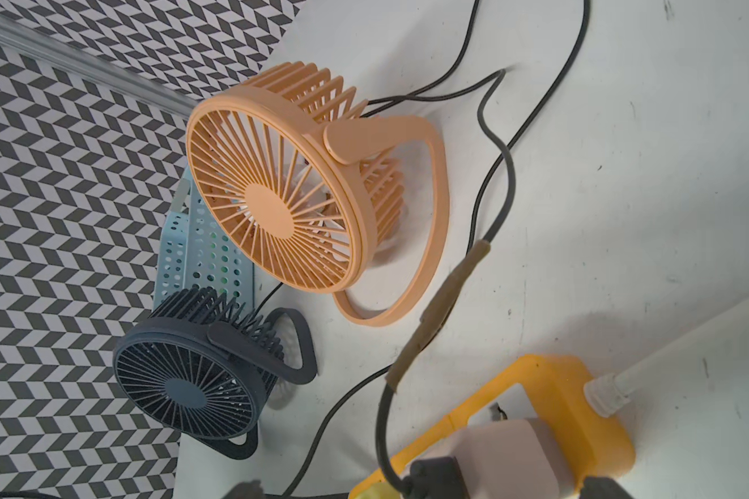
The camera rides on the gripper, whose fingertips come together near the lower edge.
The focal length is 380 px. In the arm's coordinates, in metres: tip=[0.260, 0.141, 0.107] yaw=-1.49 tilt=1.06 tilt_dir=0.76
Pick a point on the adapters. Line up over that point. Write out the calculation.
Adapters: at (510, 451)
Spot straight below the gripper: (461, 473)
Gap right in the image ≈ 0.005 m
Gap up in the image ≈ 0.005 m
Image right, in the arm's axes = (cos(yaw), sin(yaw)) = (cos(-1.49), sin(-1.49)) = (0.081, -0.997)
Image up, in the arm's axes = (-sin(yaw), cos(yaw)) = (0.997, 0.081)
Move = gap right × image right + gap up × image up = 0.005 × (0.081, -0.997) + 0.005 × (0.997, 0.081) = (0.005, -0.005) m
Goal = tip + move = (0.260, 0.141) + (0.005, -0.005) = (0.265, 0.136) m
Distance to move = √(0.005² + (-0.005)²) = 0.007 m
Lined up before moving (within 0.02 m)? 0.007 < 0.02, so yes
